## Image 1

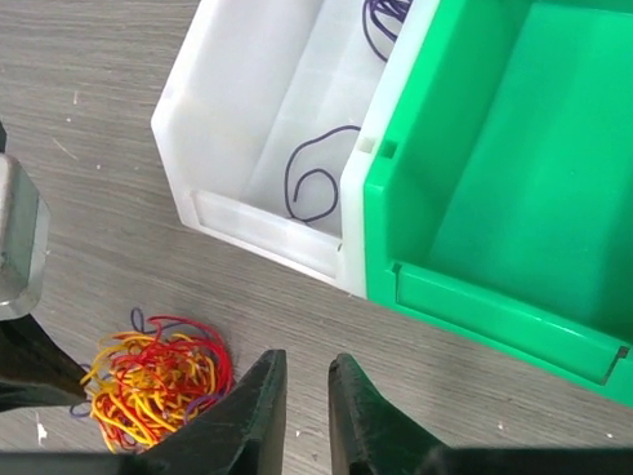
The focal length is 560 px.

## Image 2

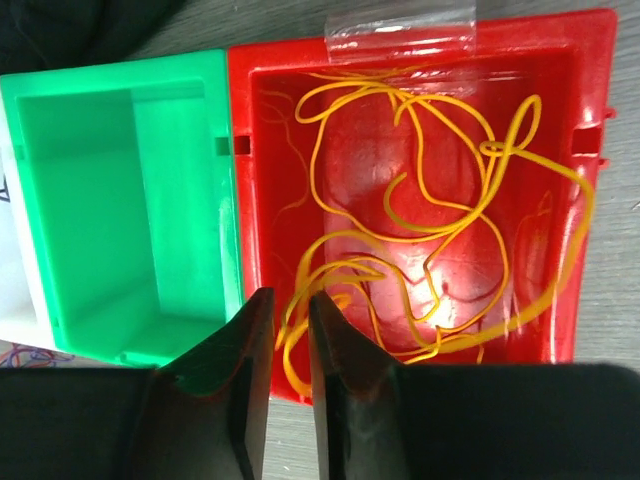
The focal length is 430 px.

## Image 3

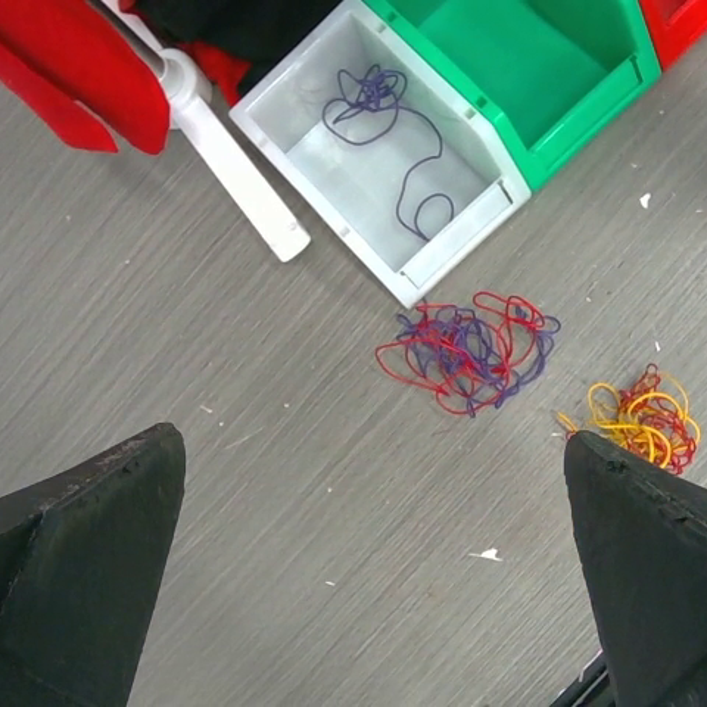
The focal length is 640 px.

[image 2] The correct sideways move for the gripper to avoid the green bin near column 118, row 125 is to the right.
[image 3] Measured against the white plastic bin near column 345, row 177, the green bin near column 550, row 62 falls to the right in the image.
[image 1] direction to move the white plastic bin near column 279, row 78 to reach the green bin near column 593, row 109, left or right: right
